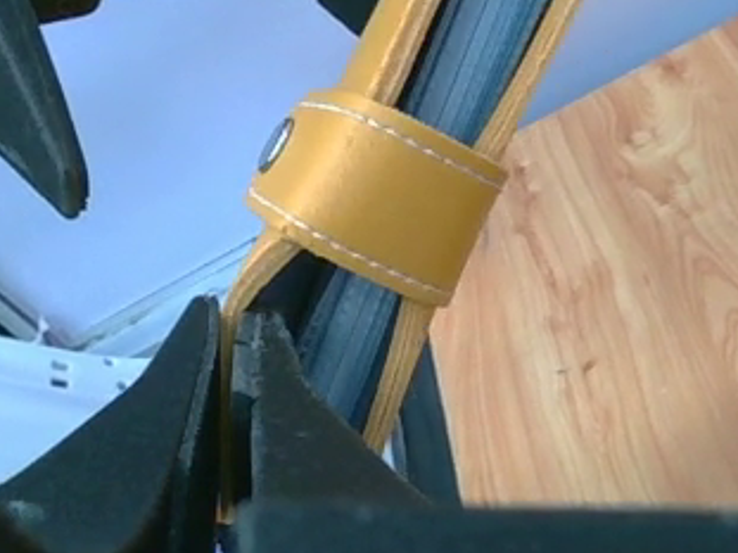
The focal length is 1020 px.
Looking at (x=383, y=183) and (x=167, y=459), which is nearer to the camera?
(x=167, y=459)

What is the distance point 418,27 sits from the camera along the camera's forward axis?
136mm

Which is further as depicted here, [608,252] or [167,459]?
[608,252]

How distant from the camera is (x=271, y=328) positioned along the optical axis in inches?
5.10

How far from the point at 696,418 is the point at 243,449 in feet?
1.525

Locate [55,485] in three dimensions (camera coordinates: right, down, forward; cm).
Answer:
(-2.5, 1.7, 8.1)

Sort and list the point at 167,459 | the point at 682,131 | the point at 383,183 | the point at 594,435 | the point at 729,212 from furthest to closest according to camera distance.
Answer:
the point at 682,131
the point at 729,212
the point at 594,435
the point at 383,183
the point at 167,459

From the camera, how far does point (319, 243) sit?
5.32 inches

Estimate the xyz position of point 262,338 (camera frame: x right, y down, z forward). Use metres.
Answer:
(-0.013, 0.007, 0.125)

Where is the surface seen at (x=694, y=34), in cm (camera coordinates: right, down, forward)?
(22.5, -16.9, 71.9)

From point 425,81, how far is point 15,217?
0.683 meters

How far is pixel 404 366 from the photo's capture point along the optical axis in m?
0.149

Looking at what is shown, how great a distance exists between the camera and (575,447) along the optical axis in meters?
0.547

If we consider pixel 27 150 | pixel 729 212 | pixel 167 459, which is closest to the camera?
pixel 167 459

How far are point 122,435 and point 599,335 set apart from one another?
1.677 ft

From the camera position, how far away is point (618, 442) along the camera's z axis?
0.536 metres

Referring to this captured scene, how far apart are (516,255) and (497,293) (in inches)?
1.15

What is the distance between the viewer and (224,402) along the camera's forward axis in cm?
10.8

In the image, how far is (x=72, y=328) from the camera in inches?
33.33

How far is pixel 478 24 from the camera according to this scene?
14.1 cm

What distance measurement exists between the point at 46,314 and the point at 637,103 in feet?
1.612

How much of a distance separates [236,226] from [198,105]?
115mm

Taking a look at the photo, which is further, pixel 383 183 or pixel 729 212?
pixel 729 212
